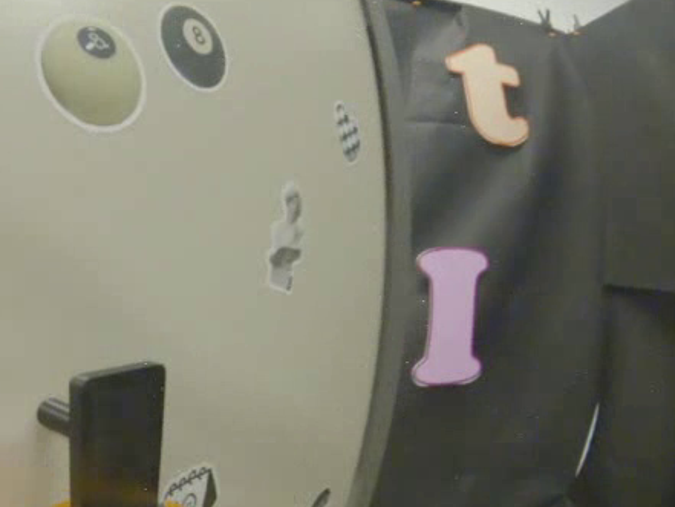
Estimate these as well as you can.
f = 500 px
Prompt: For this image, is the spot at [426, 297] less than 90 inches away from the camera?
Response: yes

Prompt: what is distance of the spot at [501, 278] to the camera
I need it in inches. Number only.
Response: 39.0

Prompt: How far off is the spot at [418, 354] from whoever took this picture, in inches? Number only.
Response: 37.0

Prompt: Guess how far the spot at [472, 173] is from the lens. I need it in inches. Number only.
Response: 38.9

